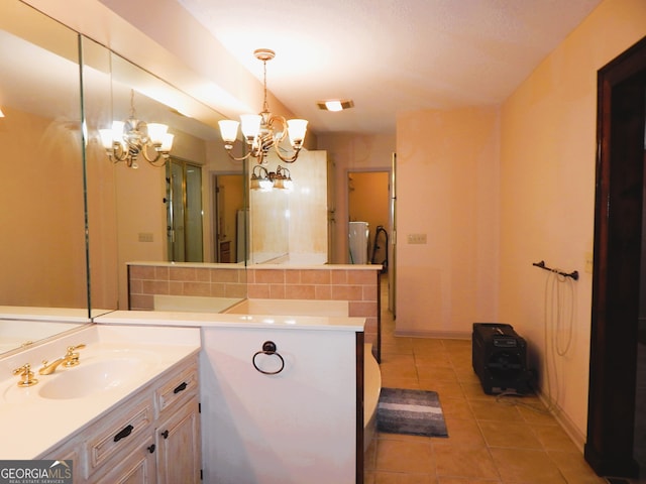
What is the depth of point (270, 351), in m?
1.860
